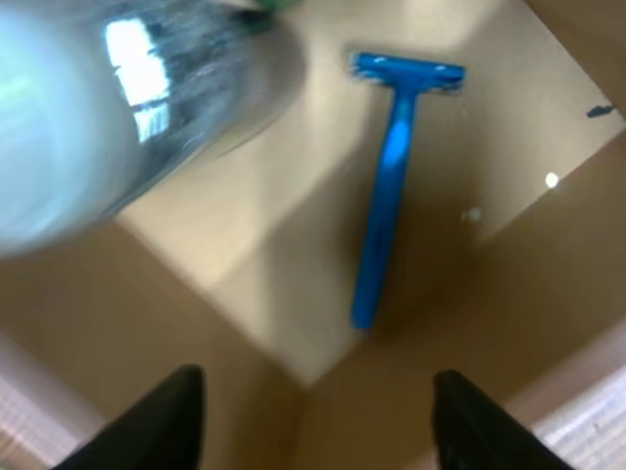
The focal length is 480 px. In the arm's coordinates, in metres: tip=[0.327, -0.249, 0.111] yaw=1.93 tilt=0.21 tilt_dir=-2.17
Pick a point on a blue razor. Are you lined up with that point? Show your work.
Blue razor: at (385, 187)
Spot straight below the gripper: (353, 224)
Offset right in the image: about 0.013 m
Offset up in the image: about 0.018 m
Image right, in the arm's axes = (cos(yaw), sin(yaw)) = (cos(1.93), sin(1.93)) = (-0.352, 0.936)
Image up, in the arm's axes = (-sin(yaw), cos(yaw)) = (-0.936, -0.352)
Move = offset right * image right + offset up * image up = 0.013 * (-0.352, 0.936) + 0.018 * (-0.936, -0.352) = (-0.021, 0.006) m
Goal = tip + move = (0.327, -0.249) + (-0.021, 0.006) = (0.306, -0.243) m
Length of the move = sqrt((-0.021)^2 + 0.006^2) = 0.022 m
Lined up (within 0.02 m)? 0.022 >= 0.02, so no
